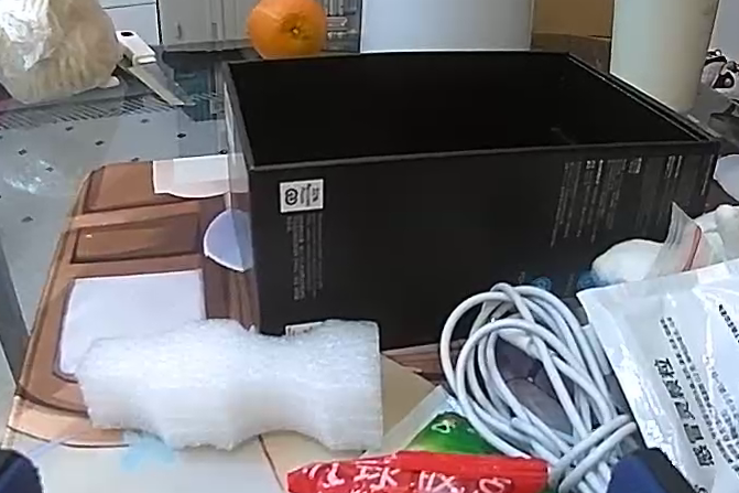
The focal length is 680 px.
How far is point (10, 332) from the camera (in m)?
0.25
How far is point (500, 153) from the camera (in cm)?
20.6
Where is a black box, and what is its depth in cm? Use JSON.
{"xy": [395, 183], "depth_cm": 20.3}
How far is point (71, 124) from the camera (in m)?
0.44
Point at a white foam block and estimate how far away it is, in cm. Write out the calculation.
Location: (212, 382)
Edges: (228, 448), (229, 320)
Span in pixels = √((229 − 228)² + (448 − 320)²) = 128 px
Physical span ≈ 3.9 cm
Distance = focal length × physical span ÷ span in pixels = 680 × 3.9 ÷ 128 = 20.7 cm
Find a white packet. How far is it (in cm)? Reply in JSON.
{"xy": [719, 392], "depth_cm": 16.9}
